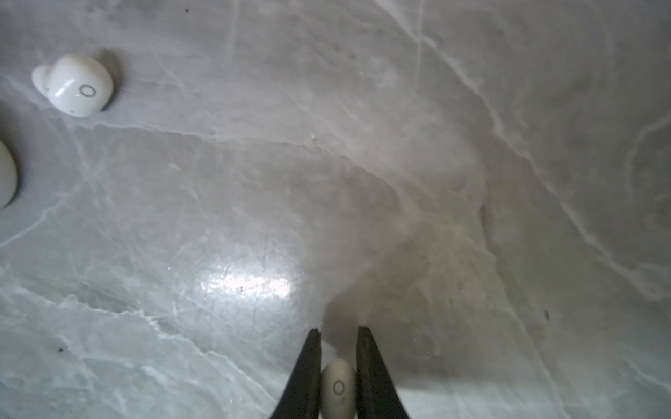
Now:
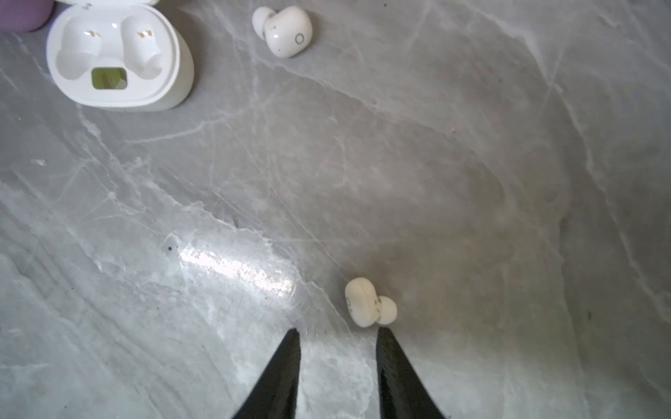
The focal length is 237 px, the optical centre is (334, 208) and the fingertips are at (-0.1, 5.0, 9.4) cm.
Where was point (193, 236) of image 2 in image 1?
[78, 331]
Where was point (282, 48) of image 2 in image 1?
[74, 107]
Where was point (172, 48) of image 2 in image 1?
out of view
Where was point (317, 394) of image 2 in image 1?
out of view
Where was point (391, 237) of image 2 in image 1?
[281, 282]
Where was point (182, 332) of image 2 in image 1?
out of view
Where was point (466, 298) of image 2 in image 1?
[387, 330]
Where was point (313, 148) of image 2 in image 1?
[164, 206]
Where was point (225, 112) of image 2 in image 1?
[62, 193]
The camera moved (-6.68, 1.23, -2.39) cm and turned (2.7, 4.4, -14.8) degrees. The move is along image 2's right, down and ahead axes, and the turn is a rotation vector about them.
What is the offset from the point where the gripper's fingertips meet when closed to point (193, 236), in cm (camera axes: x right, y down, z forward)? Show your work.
Same point in image 1: (78, 331)
Lens distortion: small
With the camera's turn undone = (78, 331) rotated by (-2.7, -4.4, 14.8) degrees = (0, 277)
Parallax in x = 0 - 193 = -193 px
Pixels from centre = 0 - 334 = -334 px
Depth = (focal length · move right - pixels from centre · move ahead) / parallax = (237 · (-6.68) - (-334) · (-2.39)) / (-193) = (-1583.16 - 798.26) / (-193) = -2381.42 / (-193) = 12.3 cm
Right of the camera = (x - centre x) · depth / focal length = (193 - 334) · 12.3 / 237 = -7.3 cm
Down from the camera = (y - centre y) · depth / focal length = (236 - 208) · 12.3 / 237 = 1.5 cm
Offset = (right, down, depth) - fingertips = (-7.3, 1.5, 12.3) - (-0.1, 5.0, 9.4) = (-7.2, -3.5, 2.9) cm
Between the fingers? no
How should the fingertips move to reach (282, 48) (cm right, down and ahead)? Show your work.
Same point in image 1: (74, 107)
Lens distortion: small
With the camera's turn undone = (74, 107) rotated by (-2.7, -4.4, 14.8) degrees = (75, 43)
Parallax in x = 75 - 282 = -207 px
Pixels from centre = 75 - 334 = -259 px
Depth = (focal length · move right - pixels from centre · move ahead) / parallax = (237 · (-6.68) - (-259) · (-2.39)) / (-207) = (-1583.16 - 619.01) / (-207) = -2202.17 / (-207) = 10.6 cm
Right of the camera ≈ -2.3 cm
Down from the camera ≈ -6.8 cm
Offset = (right, down, depth) - fingertips = (-2.3, -6.8, 10.6) - (-0.1, 5.0, 9.4) = (-2.2, -11.8, 1.2) cm
Between the fingers? no
